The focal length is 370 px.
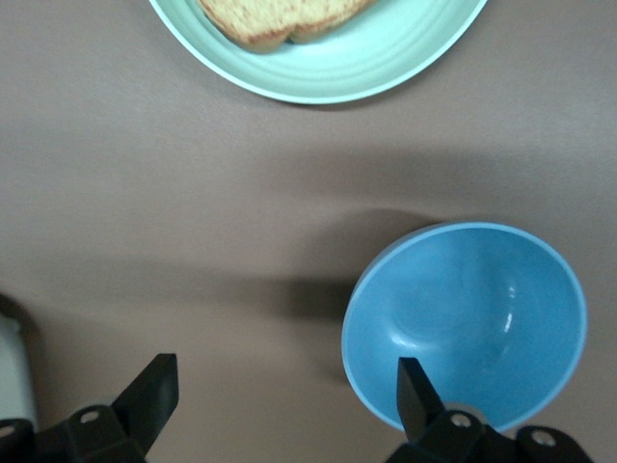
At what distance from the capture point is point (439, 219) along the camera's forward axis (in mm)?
246

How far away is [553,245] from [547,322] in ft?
0.182

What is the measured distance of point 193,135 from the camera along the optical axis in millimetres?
235

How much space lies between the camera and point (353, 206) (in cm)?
24.4

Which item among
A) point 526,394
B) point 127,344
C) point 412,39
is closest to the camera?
point 412,39

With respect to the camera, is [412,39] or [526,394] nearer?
[412,39]

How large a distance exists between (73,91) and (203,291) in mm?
151

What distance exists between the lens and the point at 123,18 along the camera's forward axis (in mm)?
219

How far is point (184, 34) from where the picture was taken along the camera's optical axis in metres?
0.201

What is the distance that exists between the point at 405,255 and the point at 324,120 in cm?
10.1

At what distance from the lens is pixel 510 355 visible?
246 mm

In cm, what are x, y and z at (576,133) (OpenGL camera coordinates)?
(16.5, 6.4, -23.0)

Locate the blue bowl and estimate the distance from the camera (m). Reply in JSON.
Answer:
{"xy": [472, 313], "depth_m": 0.258}

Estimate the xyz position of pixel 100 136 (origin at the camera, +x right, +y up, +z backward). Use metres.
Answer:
(-0.134, 0.063, -0.236)

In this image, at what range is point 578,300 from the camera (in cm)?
20.4

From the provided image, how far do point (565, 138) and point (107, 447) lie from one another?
0.903 feet

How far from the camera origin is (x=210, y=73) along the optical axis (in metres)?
0.226

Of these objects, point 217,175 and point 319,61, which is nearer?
point 319,61
